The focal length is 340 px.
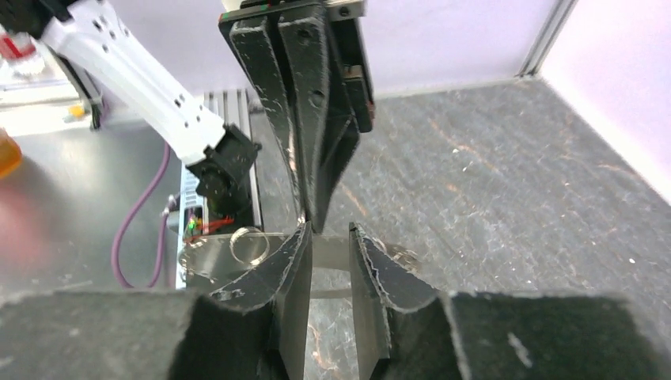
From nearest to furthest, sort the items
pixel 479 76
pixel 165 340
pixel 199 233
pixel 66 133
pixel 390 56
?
pixel 165 340, pixel 199 233, pixel 66 133, pixel 390 56, pixel 479 76

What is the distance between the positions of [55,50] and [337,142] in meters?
0.321

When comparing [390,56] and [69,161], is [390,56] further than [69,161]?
Yes

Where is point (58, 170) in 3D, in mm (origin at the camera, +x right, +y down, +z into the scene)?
(-486, -36, 599)

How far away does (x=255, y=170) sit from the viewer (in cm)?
61.9

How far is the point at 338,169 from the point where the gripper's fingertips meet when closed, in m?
0.089

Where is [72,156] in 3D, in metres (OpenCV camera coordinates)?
(-0.479, -0.064, 0.621)

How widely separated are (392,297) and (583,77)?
0.914 meters

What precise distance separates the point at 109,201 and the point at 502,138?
0.736 meters

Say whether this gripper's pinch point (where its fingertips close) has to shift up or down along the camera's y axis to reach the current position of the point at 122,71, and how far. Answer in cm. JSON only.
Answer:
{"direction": "up", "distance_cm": 14.6}

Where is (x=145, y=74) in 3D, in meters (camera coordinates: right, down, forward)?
(-0.213, -0.131, 0.383)

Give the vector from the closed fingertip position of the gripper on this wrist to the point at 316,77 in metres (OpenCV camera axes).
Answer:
(-0.008, -0.077, 0.032)

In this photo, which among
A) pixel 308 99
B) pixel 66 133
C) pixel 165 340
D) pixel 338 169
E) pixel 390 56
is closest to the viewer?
pixel 165 340

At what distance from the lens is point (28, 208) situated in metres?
0.548

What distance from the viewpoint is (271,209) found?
0.569 m

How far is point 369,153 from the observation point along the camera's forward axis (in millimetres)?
654

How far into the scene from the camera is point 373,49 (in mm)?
756

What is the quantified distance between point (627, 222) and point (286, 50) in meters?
0.669

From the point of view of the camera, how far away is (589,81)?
0.744 metres

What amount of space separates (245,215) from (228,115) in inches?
10.53

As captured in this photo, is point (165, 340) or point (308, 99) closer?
point (165, 340)

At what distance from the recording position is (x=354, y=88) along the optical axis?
0.214m

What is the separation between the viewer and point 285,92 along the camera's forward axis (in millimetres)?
190

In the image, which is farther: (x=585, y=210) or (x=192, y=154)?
(x=585, y=210)

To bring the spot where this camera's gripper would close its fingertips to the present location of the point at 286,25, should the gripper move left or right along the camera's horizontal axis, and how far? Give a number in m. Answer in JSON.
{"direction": "left", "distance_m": 0.022}

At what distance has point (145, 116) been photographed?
1.322 ft

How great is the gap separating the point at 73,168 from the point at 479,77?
2.974 feet
